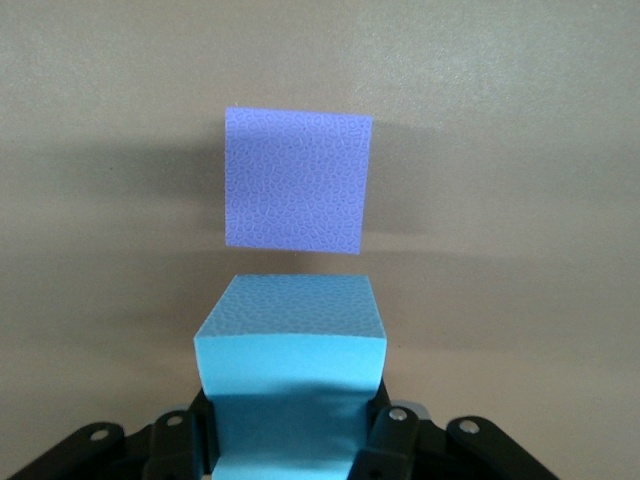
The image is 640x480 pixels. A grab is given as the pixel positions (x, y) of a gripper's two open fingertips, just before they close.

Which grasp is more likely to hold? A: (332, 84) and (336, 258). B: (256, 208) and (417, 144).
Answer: A

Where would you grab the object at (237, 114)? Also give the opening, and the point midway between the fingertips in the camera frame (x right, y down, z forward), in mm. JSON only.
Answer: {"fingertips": [[216, 168], [383, 180]], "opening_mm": 81, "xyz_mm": [-11, -32, 188]}

